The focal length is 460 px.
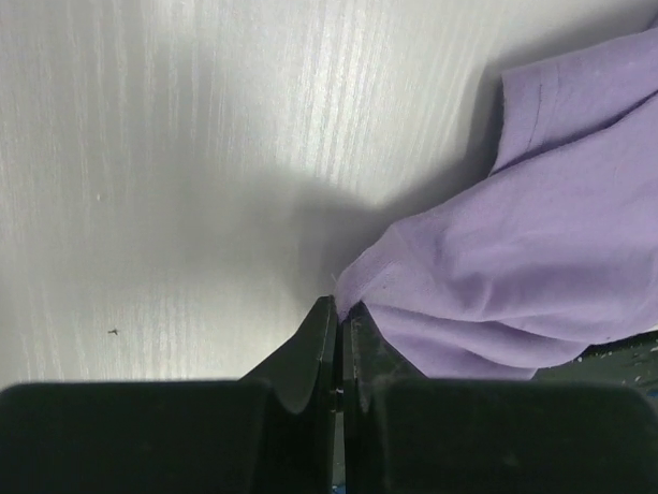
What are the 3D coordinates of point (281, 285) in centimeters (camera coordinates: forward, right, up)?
(16.9, -1.7, -1.4)

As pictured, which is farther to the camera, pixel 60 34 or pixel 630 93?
pixel 630 93

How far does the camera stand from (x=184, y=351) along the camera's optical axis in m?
0.166

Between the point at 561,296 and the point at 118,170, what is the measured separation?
0.607 ft

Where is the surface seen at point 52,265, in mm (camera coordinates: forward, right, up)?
(134, -79, -5)

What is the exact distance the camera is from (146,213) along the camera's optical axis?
137 mm

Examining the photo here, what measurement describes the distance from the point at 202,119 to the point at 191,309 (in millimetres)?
64

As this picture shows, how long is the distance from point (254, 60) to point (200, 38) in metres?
0.015

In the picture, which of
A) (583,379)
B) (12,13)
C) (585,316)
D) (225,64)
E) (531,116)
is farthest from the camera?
(583,379)

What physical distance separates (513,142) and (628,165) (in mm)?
68

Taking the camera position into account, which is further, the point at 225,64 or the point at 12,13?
the point at 225,64

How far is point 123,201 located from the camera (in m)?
0.133

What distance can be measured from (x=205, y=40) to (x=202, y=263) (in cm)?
6.7

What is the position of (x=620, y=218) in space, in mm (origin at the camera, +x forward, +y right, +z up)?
(215, 140, 14)

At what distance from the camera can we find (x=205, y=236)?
0.148 metres

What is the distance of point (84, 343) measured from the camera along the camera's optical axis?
0.149 m

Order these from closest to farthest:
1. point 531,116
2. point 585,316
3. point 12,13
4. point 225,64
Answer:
point 12,13
point 225,64
point 531,116
point 585,316

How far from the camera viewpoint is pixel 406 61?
5.74 inches

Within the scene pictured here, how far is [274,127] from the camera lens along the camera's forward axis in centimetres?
13.9

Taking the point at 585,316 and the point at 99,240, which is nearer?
the point at 99,240

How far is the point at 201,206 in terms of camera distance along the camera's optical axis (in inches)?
5.60

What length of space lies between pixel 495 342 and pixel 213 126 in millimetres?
153

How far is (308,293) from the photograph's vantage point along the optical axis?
0.576 feet
